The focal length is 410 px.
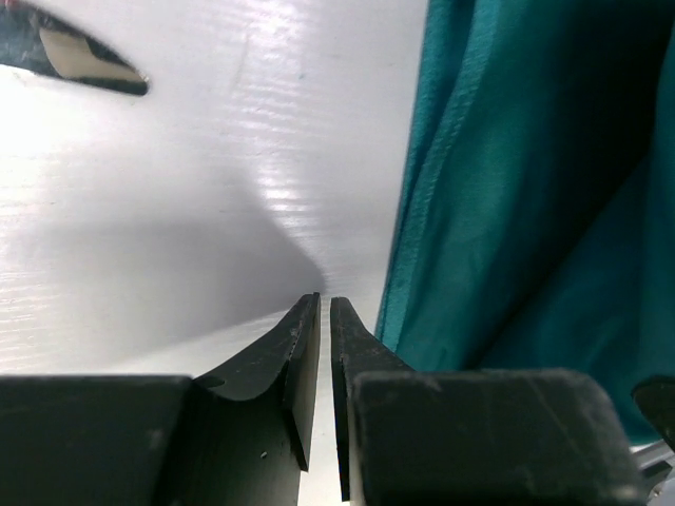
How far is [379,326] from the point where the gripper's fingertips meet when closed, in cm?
4.0

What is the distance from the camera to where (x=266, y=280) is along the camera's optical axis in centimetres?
14.4

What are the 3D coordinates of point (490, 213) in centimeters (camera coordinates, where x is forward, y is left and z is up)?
(16.3, -6.0, 1.8)

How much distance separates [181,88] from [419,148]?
0.08 metres

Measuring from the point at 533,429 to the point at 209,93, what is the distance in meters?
0.11

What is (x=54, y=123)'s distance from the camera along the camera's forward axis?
0.324ft

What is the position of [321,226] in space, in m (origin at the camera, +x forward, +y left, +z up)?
(0.144, 0.007, 0.011)

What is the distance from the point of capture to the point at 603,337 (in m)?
0.16

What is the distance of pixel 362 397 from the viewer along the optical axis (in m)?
0.04

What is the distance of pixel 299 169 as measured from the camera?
130mm

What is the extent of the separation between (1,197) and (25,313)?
35 millimetres

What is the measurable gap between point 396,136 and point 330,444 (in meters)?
0.15

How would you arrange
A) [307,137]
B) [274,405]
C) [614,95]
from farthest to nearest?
[614,95] > [307,137] > [274,405]

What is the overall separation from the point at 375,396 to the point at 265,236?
0.347 ft

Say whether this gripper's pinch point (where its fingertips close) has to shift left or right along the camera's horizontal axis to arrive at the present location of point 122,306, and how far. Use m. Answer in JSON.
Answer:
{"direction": "left", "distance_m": 0.062}

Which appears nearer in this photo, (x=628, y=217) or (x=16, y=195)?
(x=16, y=195)

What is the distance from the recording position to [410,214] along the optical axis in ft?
0.51

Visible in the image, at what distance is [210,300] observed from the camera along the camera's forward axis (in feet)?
0.46

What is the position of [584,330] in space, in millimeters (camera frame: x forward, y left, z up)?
(167, -100, -29)

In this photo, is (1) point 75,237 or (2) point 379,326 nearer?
(1) point 75,237

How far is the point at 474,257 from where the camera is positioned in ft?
0.56

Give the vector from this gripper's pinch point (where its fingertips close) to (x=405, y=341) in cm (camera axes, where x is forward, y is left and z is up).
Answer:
(3.7, -3.5, -2.1)

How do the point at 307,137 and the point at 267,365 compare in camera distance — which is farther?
the point at 307,137

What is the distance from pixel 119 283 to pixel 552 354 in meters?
0.17

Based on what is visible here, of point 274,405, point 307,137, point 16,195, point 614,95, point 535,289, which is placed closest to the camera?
point 274,405

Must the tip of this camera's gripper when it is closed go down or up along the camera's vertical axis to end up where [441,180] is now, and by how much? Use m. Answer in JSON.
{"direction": "up", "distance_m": 0.045}

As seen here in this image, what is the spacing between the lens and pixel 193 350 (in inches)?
5.71
